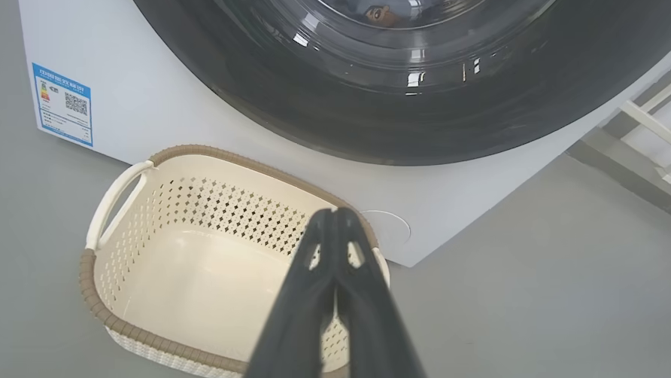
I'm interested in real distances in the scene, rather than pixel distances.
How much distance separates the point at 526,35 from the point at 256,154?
31.7cm

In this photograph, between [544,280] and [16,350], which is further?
[544,280]

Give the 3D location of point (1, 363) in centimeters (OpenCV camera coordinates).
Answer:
(-31.3, 16.4, 34.8)

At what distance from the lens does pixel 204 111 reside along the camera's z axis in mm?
408

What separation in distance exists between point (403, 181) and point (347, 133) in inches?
5.24

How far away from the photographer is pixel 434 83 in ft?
1.11

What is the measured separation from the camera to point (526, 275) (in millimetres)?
760

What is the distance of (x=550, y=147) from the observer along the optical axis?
0.39m

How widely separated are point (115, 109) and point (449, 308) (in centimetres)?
56.6

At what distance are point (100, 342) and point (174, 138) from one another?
233 millimetres

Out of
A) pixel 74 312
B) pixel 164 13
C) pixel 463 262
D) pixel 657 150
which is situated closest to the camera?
pixel 164 13

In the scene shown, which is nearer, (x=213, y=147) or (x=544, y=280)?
(x=213, y=147)

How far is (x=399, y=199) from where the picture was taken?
1.596ft

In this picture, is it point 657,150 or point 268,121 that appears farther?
point 657,150

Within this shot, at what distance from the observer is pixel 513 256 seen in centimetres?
77.9

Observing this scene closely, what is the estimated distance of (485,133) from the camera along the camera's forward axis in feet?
1.11

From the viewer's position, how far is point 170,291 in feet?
1.50

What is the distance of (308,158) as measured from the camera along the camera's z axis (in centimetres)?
44.6

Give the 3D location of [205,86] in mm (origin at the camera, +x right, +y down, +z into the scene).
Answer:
(-138, -109, 381)

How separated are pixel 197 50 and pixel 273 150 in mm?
157

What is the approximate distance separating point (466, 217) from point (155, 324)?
40.5 cm

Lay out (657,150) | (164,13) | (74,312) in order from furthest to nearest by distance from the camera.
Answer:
(657,150)
(74,312)
(164,13)

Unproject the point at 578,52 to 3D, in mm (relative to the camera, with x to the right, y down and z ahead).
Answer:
(199, -111, 278)
